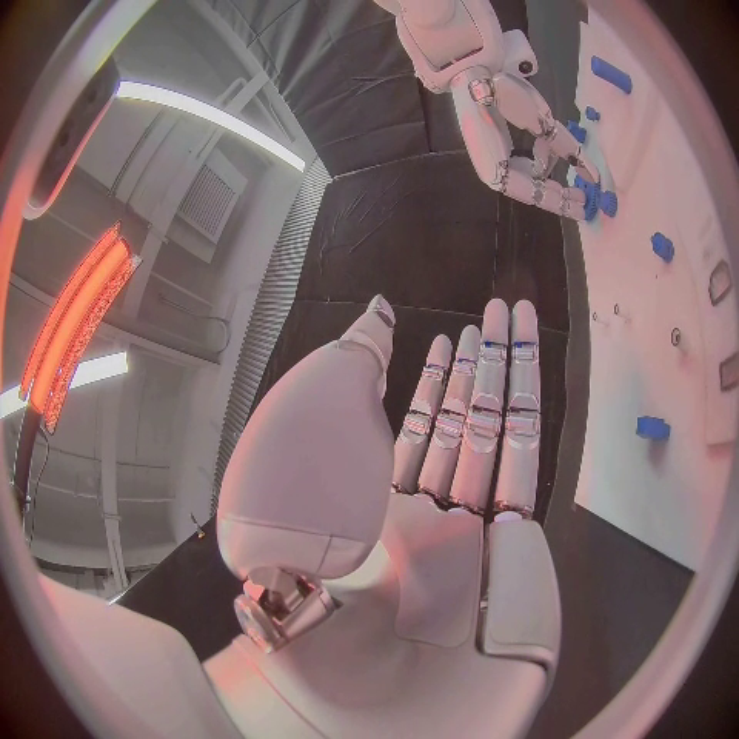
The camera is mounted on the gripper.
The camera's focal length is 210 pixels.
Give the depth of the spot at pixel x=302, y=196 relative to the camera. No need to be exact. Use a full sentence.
The spot at pixel x=302, y=196 appears at a camera distance of 1.3 m.
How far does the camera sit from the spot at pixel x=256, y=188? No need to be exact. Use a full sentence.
The camera is separated from the spot at pixel x=256, y=188 by 1.4 m.
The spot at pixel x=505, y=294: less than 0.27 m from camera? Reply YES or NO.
NO
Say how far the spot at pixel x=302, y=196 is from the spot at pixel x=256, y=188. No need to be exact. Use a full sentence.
The distance separating the spot at pixel x=302, y=196 and the spot at pixel x=256, y=188 is roughly 0.6 m.
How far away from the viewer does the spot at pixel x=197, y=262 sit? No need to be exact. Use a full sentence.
In this image, the depth of the spot at pixel x=197, y=262 is roughly 1.3 m.
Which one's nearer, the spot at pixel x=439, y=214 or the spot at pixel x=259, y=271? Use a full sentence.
Between the spot at pixel x=439, y=214 and the spot at pixel x=259, y=271, the lens is nearest to the spot at pixel x=439, y=214.
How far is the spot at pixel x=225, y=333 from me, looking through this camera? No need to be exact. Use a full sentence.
Looking through the camera, the spot at pixel x=225, y=333 is about 1.3 m away.
